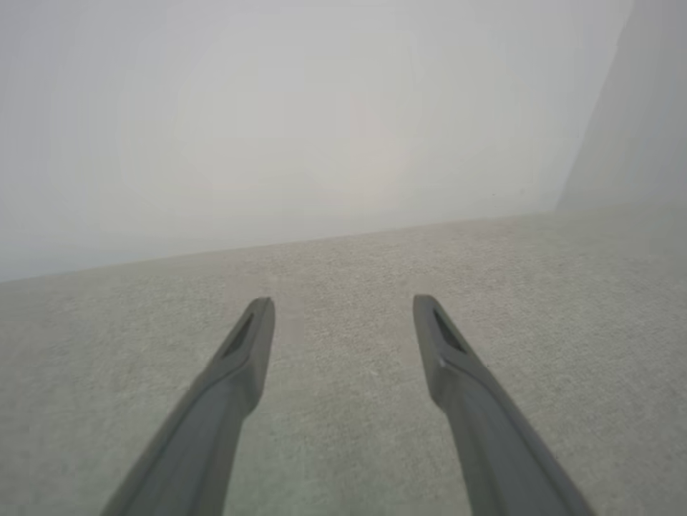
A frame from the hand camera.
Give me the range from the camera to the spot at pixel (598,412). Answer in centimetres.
18.4 cm

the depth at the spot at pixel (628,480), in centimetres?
15.6 cm

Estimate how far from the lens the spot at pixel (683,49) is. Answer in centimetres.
55.1 cm

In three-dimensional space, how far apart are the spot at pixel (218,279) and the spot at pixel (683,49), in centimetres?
81.7 cm

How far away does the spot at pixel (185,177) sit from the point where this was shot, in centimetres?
43.9 cm

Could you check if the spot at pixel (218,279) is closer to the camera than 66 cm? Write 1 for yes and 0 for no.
1

